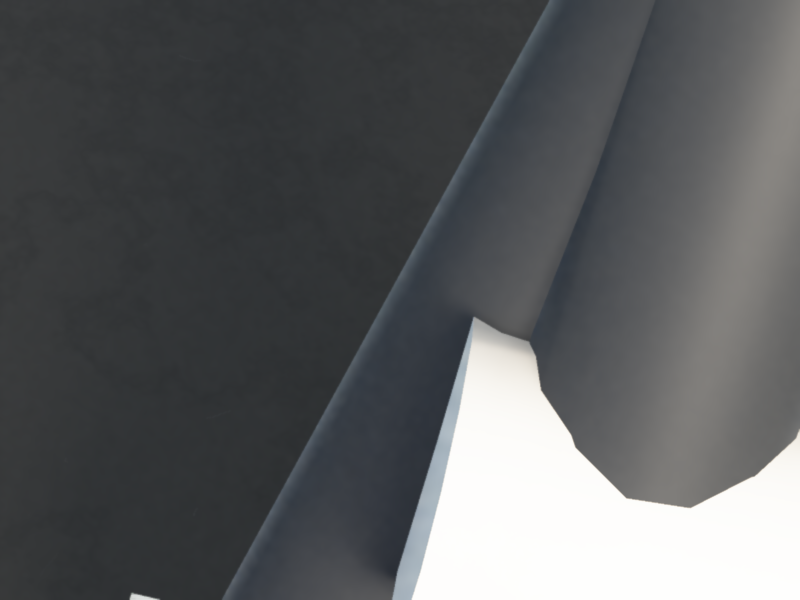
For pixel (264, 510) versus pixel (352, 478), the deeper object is pixel (264, 510).
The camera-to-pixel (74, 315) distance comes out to 74.9 centimeters.
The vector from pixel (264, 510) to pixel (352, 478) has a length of 16.2 centimeters.
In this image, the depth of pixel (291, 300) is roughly 76.3 centimeters.
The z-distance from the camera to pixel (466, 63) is 81.6 centimeters.
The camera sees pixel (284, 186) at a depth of 78.2 centimeters.
